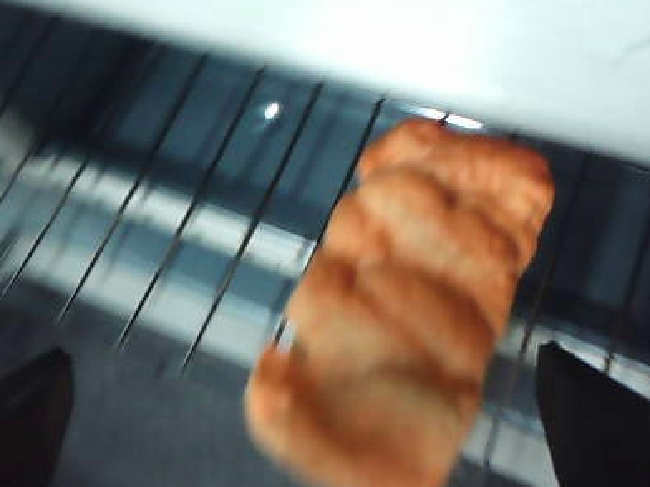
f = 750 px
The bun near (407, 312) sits 7.1 in from the camera.
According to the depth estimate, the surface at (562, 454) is 4.5 in from the camera.
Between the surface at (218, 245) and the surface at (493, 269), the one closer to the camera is the surface at (493, 269).
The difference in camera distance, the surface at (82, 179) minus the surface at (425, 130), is 4.0 in.
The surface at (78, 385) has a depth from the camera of 12.4 in.
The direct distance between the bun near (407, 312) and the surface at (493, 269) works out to 1.0 in.
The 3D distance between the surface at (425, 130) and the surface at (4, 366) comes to 8.7 in.
